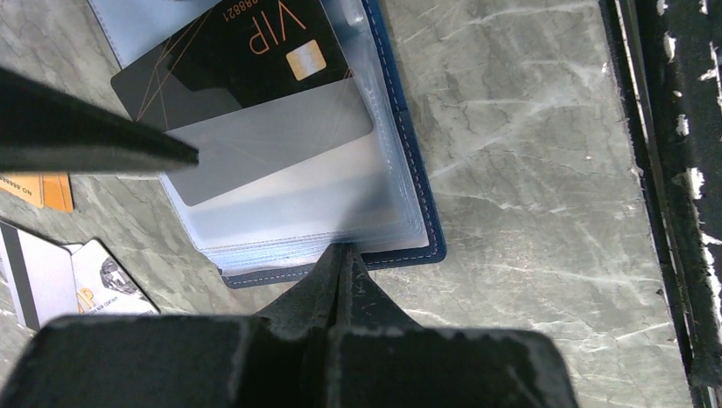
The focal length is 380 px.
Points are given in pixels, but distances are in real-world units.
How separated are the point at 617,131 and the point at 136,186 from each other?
0.629ft

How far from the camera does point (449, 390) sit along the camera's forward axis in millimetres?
30

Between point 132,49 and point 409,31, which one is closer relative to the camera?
point 409,31

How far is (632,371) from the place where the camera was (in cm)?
14.1

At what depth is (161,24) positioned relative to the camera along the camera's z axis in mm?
132

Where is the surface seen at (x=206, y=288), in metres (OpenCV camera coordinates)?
(-0.077, 0.043, 0.189)

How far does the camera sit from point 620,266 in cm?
12.6

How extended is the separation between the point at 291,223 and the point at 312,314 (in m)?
0.069

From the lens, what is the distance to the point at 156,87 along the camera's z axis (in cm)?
13.3

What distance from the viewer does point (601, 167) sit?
11.6 cm

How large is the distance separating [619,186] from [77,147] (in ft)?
0.475

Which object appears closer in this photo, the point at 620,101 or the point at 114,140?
the point at 114,140

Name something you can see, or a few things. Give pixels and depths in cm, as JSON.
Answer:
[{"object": "navy card holder", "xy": [419, 224], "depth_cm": 13.6}, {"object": "black card", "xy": [244, 53], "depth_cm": 11.9}]

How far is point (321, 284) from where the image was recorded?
0.100 m

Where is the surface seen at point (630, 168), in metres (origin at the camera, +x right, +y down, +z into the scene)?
(0.082, -0.011, 0.114)

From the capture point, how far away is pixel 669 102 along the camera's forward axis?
10.5 cm

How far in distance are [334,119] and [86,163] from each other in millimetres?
69
